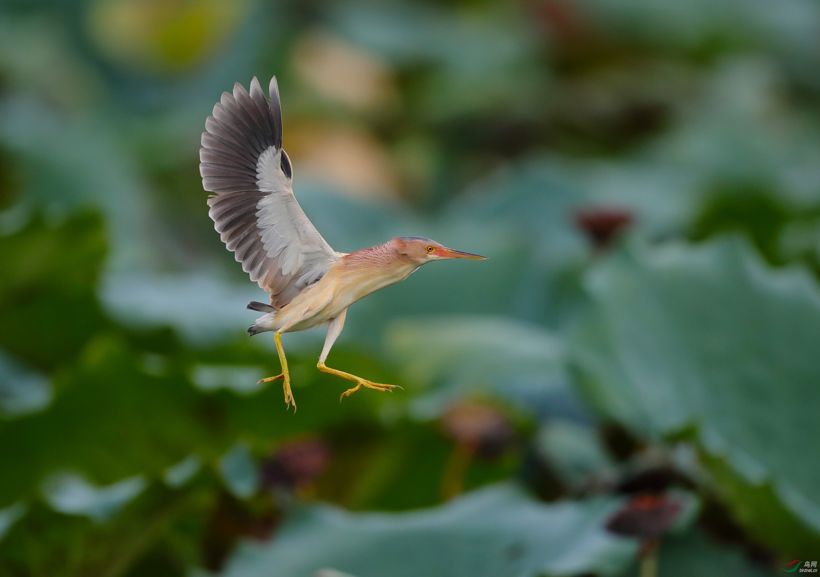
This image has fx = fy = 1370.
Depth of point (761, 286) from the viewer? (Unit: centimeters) 209.4 cm from the camera.
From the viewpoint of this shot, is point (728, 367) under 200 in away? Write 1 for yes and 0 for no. 1
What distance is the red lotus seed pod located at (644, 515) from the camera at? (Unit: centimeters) About 158.3 cm.
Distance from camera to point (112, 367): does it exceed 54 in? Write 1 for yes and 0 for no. 1
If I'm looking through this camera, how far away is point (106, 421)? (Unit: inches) I'd estimate 82.3 in.
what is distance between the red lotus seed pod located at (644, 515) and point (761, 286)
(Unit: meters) Roughly 0.635 m.
